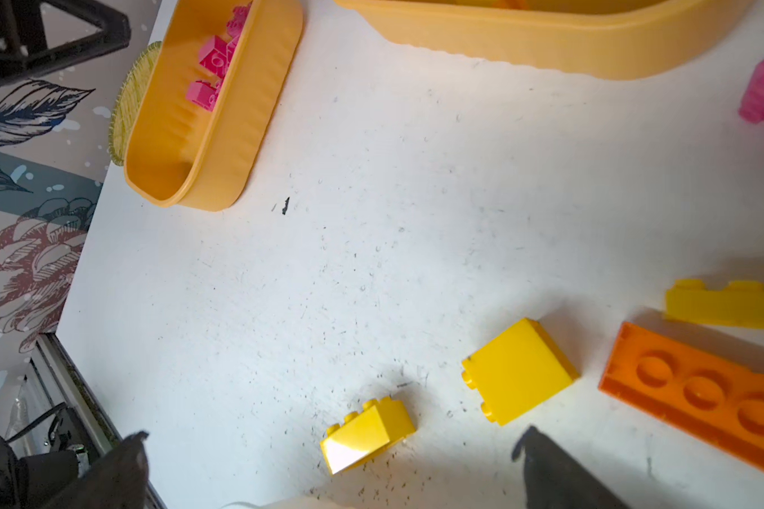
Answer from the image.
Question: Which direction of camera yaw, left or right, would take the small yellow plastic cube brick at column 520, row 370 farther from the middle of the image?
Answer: left

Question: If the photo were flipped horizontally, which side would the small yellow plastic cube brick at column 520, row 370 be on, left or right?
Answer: left

